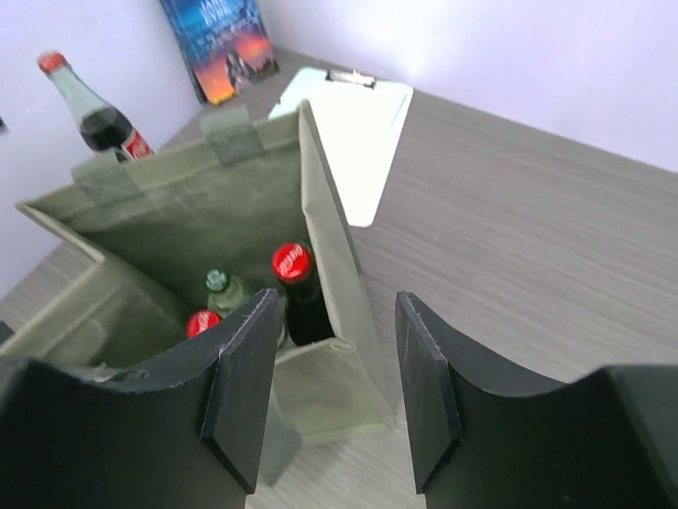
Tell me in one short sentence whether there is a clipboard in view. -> Yes, a clipboard is lying on the surface.
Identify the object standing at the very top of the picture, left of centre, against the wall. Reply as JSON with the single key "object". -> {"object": "book"}
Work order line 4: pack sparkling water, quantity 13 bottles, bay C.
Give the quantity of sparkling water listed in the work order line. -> 13 bottles
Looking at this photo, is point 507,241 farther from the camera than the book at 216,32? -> no
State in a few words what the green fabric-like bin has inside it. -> Bottles are in the bin.
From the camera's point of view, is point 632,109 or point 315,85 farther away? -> point 315,85
